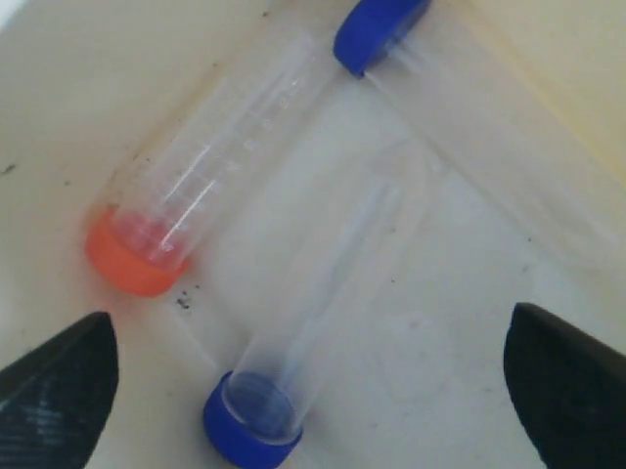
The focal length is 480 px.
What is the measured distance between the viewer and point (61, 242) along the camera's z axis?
6.49 inches

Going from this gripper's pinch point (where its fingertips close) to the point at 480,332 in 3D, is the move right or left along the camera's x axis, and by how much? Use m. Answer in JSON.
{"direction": "right", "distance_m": 0.038}

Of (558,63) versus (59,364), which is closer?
(59,364)

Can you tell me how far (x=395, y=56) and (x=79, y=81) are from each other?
9.8 centimetres

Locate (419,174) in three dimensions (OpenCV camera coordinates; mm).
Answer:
(38, -14, 170)

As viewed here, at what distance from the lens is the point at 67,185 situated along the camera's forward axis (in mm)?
159

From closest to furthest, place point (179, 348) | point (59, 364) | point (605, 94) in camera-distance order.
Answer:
point (59, 364), point (605, 94), point (179, 348)

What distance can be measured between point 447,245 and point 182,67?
10.8 cm

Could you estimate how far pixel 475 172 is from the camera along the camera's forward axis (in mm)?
166

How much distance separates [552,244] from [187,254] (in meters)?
0.13

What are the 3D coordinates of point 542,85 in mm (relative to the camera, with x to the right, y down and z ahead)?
(74, -41, 156)

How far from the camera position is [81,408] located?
82mm

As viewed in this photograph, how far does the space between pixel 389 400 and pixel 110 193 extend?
0.421 ft

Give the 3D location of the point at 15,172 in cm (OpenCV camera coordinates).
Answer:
(-8.3, -1.2, 13.7)

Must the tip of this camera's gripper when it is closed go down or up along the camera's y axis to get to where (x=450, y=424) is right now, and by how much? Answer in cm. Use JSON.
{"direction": "down", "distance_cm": 4.4}

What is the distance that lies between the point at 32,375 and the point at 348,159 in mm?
120

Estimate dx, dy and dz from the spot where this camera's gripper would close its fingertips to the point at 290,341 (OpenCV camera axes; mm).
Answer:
(-8, 16, 63)

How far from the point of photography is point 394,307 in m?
0.18

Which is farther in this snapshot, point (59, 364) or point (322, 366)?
point (322, 366)

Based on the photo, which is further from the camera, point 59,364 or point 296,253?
point 296,253

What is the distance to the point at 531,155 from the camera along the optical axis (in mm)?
162

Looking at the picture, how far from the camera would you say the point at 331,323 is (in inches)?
7.09

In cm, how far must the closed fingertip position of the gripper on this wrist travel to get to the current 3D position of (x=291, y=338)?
6.5

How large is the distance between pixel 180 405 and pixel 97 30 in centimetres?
13.2

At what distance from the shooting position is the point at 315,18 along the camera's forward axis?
165 millimetres

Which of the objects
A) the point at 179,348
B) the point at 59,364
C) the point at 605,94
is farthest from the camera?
the point at 179,348

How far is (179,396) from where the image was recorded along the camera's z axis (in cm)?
18.3
